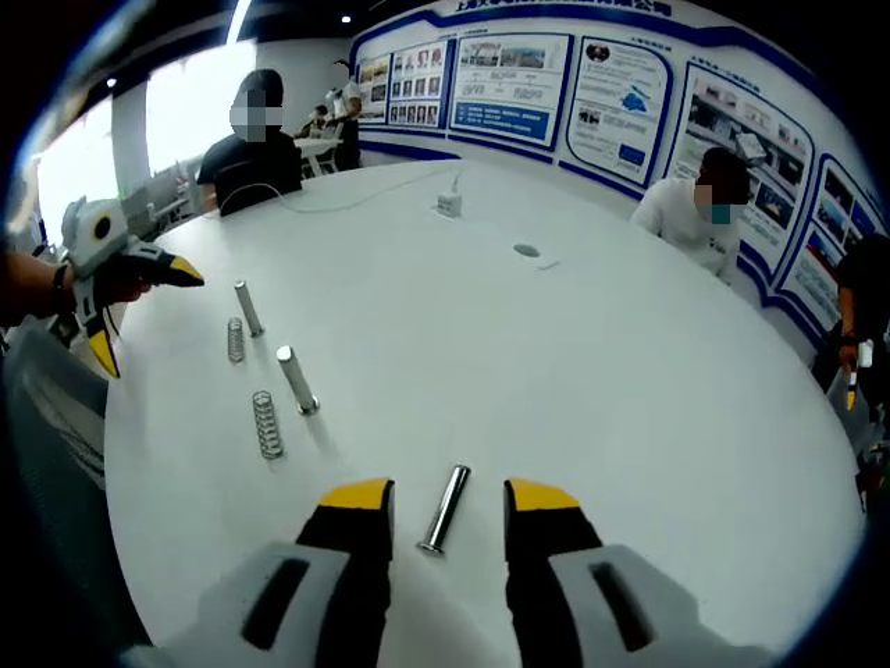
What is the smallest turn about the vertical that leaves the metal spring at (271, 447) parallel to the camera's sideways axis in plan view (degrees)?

57 deg.

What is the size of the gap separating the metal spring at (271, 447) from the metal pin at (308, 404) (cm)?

2.0 cm.

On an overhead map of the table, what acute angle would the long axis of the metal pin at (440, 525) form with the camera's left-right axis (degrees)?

72 deg.

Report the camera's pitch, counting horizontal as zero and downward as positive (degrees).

42 deg.

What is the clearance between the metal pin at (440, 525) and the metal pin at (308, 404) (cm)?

10.6 cm.

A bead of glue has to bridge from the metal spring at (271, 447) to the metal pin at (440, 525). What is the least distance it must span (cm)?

10.9 cm.

